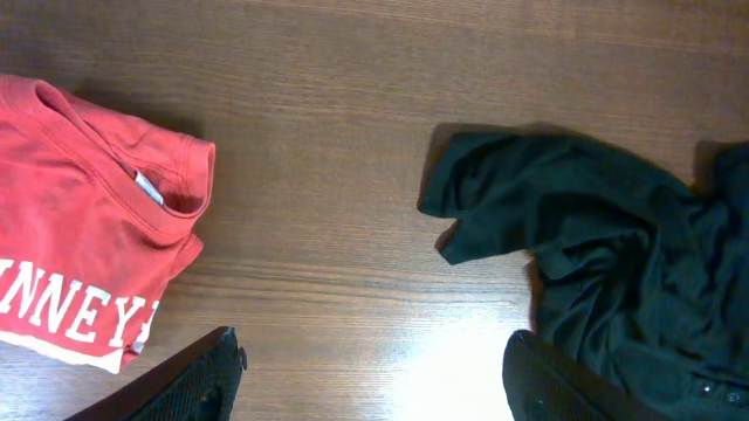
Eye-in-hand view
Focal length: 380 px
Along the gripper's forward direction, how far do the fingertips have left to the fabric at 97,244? Roughly 7.1 in ahead of the tips.
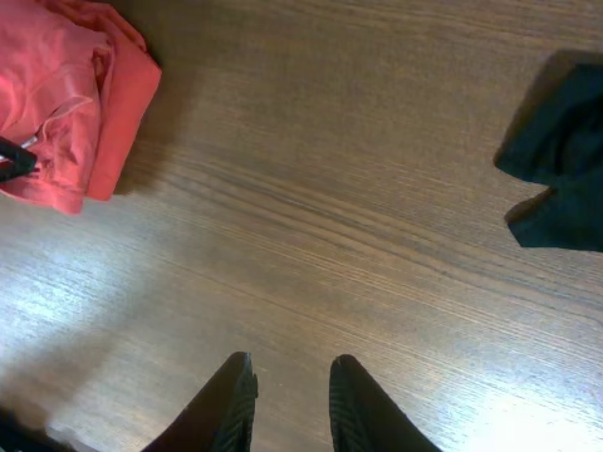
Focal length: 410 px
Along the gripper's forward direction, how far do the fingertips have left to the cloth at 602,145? Roughly 7.5 in ahead of the tips.
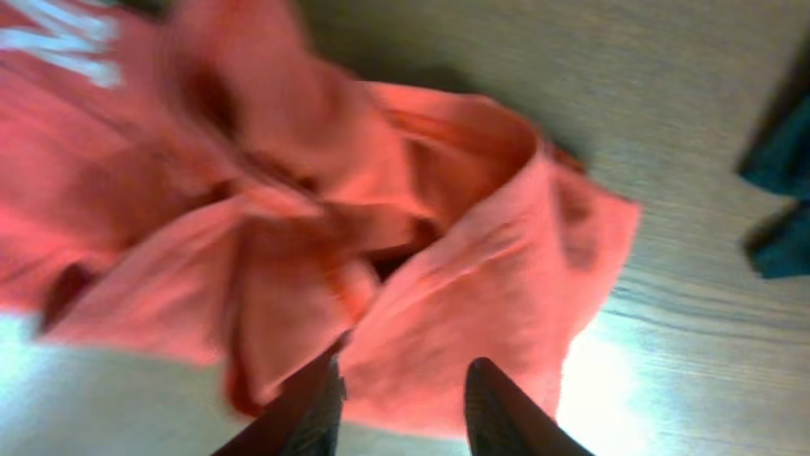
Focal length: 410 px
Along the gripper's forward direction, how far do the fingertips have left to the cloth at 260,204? Roughly 2.5 in ahead of the tips.
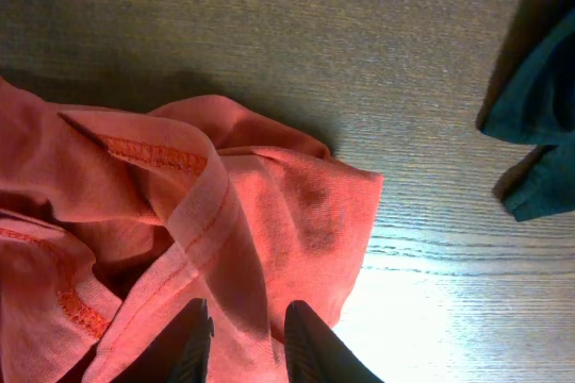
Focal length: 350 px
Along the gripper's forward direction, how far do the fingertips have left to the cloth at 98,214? Roughly 1.1 in ahead of the tips.
